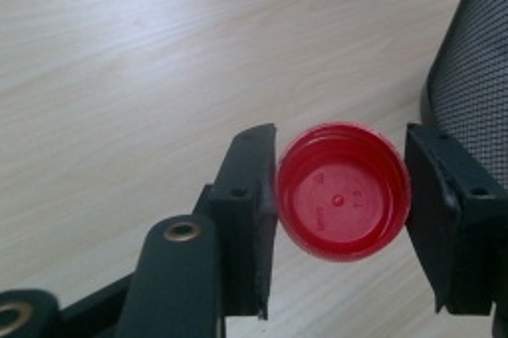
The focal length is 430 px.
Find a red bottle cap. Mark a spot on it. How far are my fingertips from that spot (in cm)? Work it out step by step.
Where the fingertips would meet: pixel (339, 157), depth ≈ 11.2 cm
Red bottle cap: pixel (340, 191), depth ≈ 9.2 cm
Ahead = object depth - fingertip depth = 9.2 - 11.2 = -2.0 cm
Right of the fingertips ≈ -0.2 cm
Down from the fingertips ≈ 0.6 cm
Straight-line distance = sqrt(ahead^2 + right^2 + down^2) = sqrt((-2.0)^2 + (-0.2)^2 + 0.6^2) = 2.1 cm
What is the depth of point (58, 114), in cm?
23.5
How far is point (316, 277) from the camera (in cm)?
20.1
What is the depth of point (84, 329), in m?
0.062
